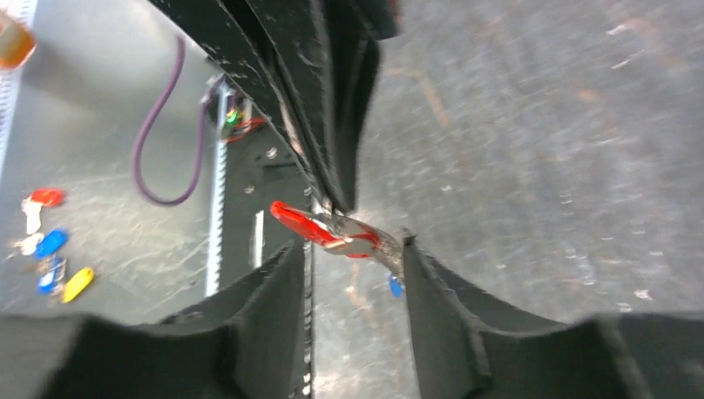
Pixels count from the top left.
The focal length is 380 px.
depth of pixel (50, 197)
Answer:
51.9 cm
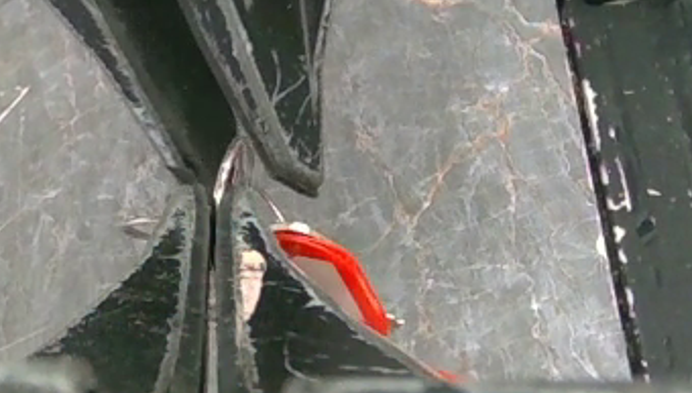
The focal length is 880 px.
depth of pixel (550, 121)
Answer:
50.5 cm
